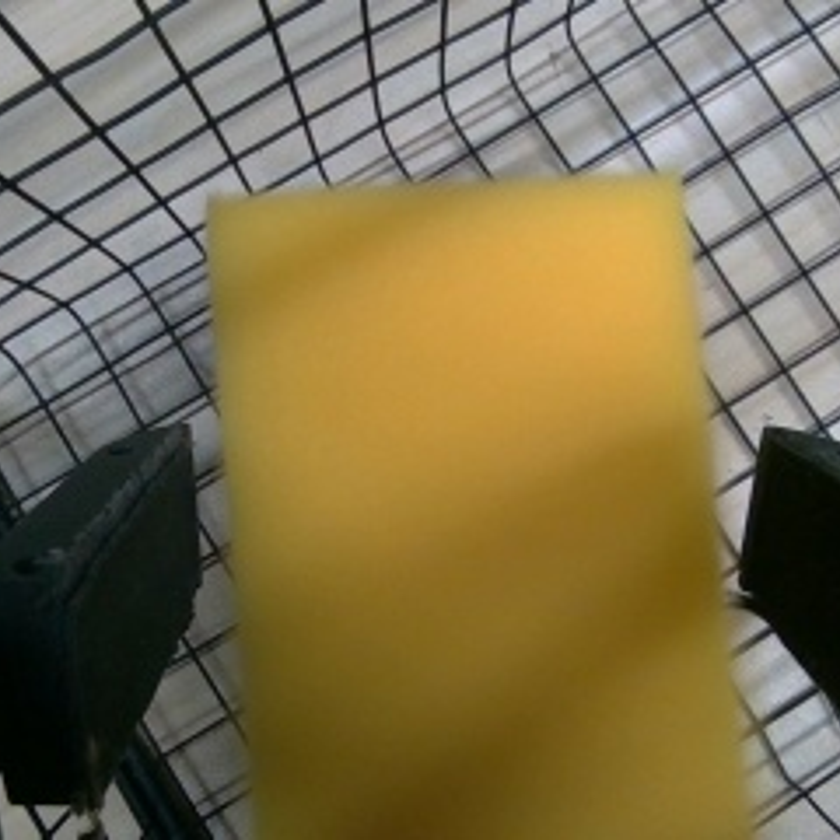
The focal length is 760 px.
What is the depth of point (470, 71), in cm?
13.7
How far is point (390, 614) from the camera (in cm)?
10.4
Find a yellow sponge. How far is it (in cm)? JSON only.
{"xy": [491, 698], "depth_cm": 10.3}
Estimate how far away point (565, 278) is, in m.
0.11
